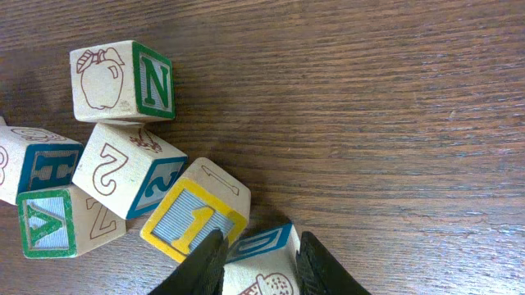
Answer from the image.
Query: The blue-lettered cube at column 130, row 165 - up or down from the gripper's centerline in the wrist image? Answer in a sentence.
Result: Move the hand up.
Query: Should the end effector go left or right so it's aligned with the blue-lettered cube at column 130, row 165? Tell me briefly.
Result: Hmm, left.
Query: how do i move the hand so it points straight at the blue-faced cube at column 261, row 266, left/right and up/down
Answer in a sentence.
Result: The move is 0.001 metres right and 0.006 metres down.
Query: Would moving the gripper 0.04 metres in its pointing direction leave it still before the blue-lettered cube at column 130, row 165? True or false?
Result: false
